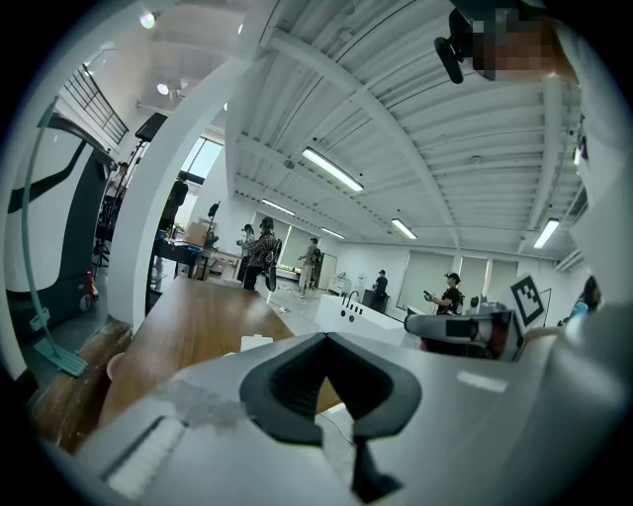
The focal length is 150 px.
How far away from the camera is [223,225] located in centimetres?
494.1

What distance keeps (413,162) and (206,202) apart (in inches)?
246.33

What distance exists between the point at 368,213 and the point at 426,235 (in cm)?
196.4

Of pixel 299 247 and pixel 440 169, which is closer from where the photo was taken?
pixel 440 169

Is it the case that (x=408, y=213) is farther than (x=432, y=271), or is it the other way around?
(x=432, y=271)

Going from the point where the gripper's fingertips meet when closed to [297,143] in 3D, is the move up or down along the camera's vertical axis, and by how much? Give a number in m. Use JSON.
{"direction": "up", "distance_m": 1.932}

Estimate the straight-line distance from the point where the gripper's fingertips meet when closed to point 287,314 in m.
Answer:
2.814

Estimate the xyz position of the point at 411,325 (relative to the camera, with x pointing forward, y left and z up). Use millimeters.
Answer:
(158, -115, -87)

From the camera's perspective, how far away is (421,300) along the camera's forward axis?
401.7 cm

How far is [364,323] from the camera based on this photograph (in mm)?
1939

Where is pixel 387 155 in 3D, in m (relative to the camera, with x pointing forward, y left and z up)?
(1.855, -1.000, 1.481)

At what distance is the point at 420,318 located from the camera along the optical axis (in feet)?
0.503

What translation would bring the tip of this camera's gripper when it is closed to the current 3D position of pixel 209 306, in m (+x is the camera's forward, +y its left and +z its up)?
(0.488, 0.534, -0.192)

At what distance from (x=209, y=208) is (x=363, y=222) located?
5.545 meters

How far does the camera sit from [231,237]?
16.728 feet

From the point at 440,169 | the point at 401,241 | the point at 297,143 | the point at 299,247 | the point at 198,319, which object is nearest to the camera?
the point at 198,319

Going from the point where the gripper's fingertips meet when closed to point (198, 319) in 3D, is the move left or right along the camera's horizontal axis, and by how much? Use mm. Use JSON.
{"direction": "left", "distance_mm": 483}

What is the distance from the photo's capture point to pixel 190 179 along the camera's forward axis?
14.315ft

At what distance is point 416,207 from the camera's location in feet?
9.275

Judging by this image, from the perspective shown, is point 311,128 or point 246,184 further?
point 246,184

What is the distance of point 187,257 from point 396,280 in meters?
5.186

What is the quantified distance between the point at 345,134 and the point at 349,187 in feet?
4.412

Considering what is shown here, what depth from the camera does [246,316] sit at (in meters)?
0.660

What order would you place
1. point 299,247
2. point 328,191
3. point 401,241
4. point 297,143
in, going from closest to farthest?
point 297,143
point 328,191
point 401,241
point 299,247

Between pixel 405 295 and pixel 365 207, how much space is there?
3127mm

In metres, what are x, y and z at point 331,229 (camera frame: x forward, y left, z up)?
(5.046, -0.424, 0.887)

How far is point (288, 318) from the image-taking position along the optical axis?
249.7cm
